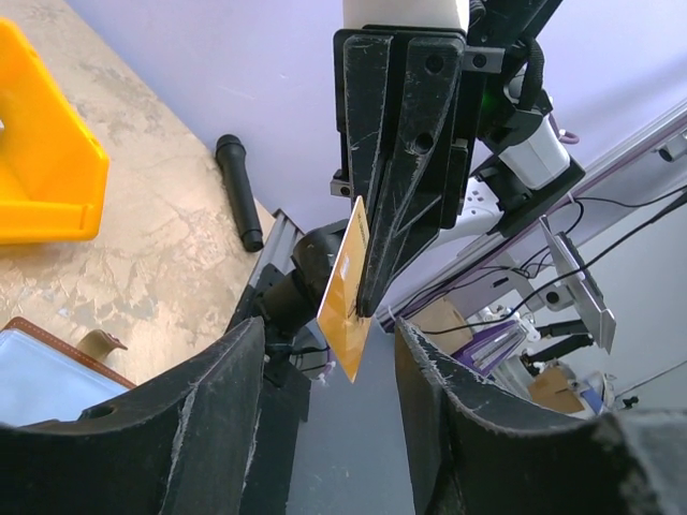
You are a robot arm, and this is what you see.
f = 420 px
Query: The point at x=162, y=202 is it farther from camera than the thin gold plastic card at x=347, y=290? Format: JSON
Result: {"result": true}
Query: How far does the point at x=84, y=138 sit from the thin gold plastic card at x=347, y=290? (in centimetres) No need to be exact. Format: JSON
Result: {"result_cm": 28}
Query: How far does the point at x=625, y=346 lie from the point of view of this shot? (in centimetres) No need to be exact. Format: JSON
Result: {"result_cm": 250}
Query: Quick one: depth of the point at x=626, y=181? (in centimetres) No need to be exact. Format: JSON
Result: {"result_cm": 72}
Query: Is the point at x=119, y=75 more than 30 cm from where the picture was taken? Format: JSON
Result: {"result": true}
